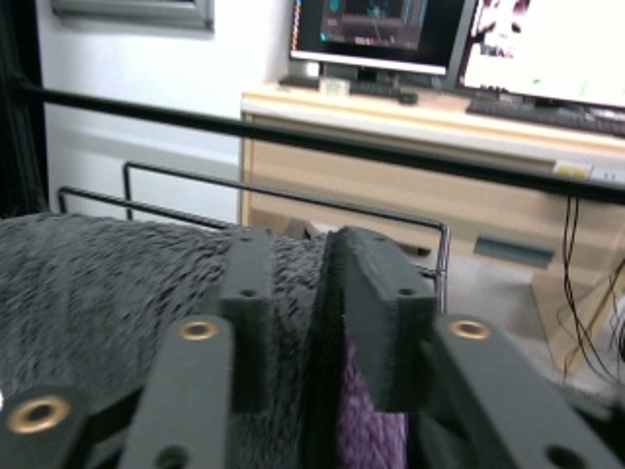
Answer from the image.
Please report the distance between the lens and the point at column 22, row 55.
Depth: 1.271 metres.
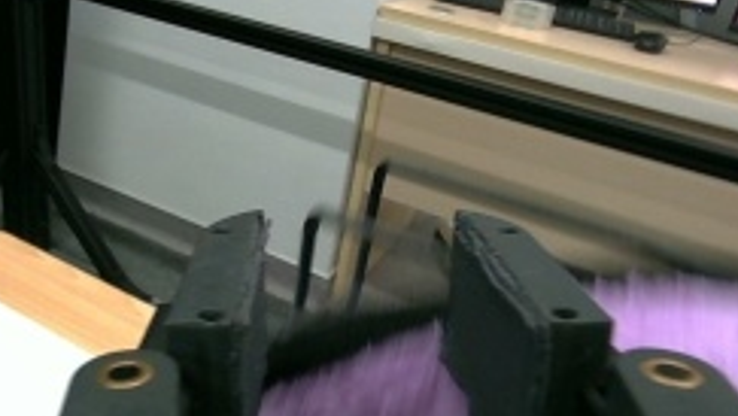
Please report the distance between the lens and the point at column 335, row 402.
Depth: 0.122 metres.
